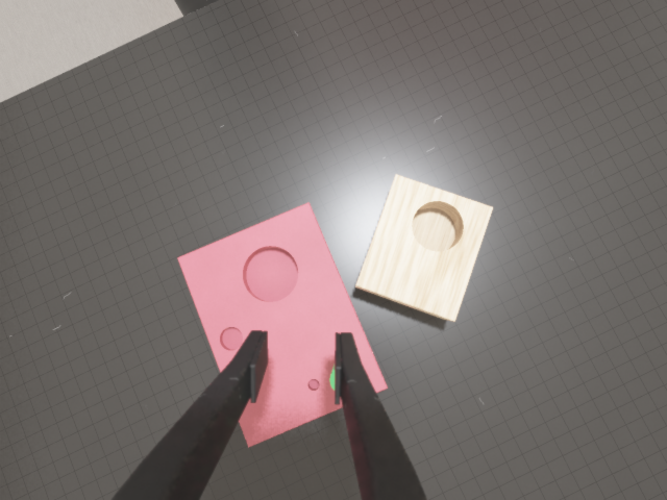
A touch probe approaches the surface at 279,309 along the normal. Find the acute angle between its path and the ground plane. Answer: 90°
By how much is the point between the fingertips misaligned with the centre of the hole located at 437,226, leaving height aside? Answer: 83 mm
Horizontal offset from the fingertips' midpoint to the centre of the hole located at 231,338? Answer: 46 mm
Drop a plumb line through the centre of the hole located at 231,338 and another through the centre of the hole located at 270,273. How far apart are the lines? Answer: 40 mm
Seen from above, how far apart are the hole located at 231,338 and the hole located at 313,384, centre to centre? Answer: 50 mm
